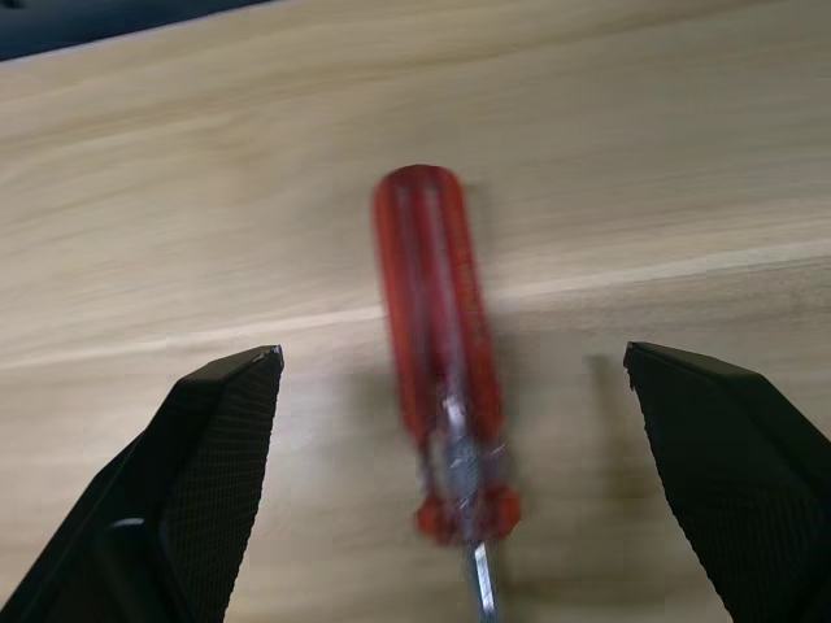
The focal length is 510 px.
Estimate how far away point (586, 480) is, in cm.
12.4
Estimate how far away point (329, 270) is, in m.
0.149
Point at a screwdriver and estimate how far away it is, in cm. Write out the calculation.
Location: (436, 378)
Edge pixels: (400, 401), (499, 387)
Span in pixels = √((499 − 400)² + (401 − 387)²) = 100 px
Real span ≈ 2.4 cm
Distance = focal length × real span ÷ span in pixels = 510 × 2.4 ÷ 100 = 12.2 cm
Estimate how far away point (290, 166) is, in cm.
15.8
